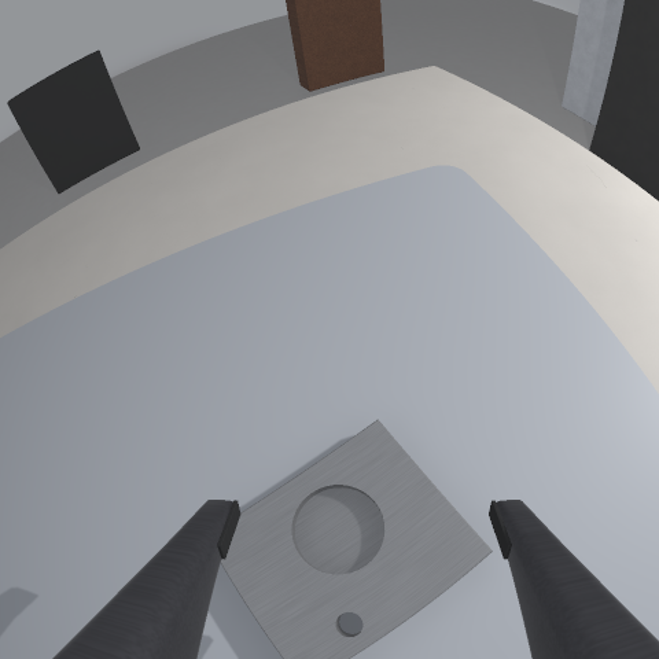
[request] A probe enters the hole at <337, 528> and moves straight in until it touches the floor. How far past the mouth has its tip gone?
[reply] 0.5 cm
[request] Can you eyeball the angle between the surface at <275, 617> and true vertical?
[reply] 90°
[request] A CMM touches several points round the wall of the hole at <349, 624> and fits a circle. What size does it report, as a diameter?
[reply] 0.8 cm
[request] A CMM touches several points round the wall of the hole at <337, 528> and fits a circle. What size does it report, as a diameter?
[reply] 3.0 cm
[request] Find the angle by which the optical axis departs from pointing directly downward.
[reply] 36°
